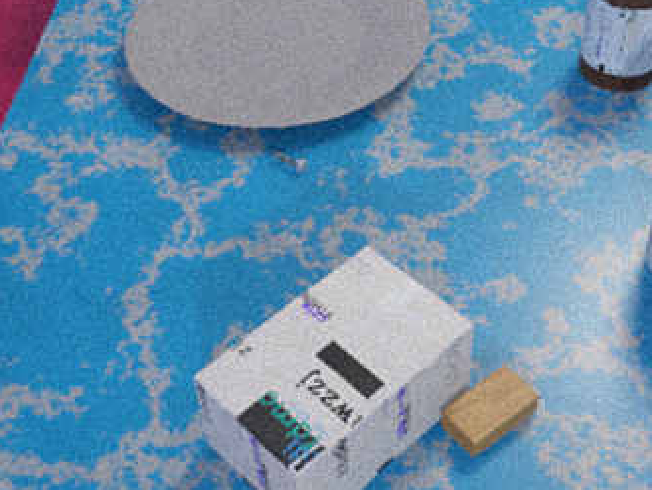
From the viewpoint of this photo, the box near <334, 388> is 503mm away.
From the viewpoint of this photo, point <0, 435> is 567mm away.
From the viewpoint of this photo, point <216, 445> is 548mm away.
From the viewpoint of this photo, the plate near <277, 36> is 796mm away.
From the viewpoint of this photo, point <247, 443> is 501mm away.
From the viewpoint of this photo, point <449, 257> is 640mm away.
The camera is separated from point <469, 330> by 526mm.
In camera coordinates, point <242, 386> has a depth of 506mm.
